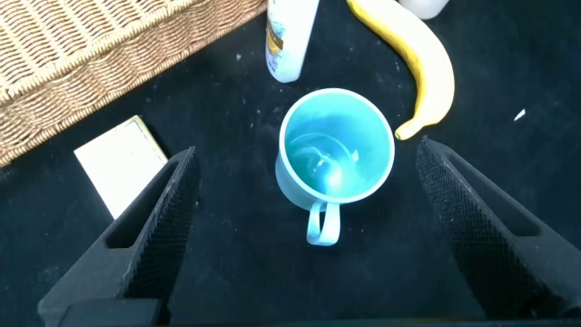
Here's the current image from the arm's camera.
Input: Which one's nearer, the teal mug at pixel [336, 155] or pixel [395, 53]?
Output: The teal mug at pixel [336, 155]
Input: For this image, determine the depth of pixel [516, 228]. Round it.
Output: About 8 centimetres
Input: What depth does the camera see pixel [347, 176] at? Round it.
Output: About 26 centimetres
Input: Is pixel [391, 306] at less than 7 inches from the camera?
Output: No
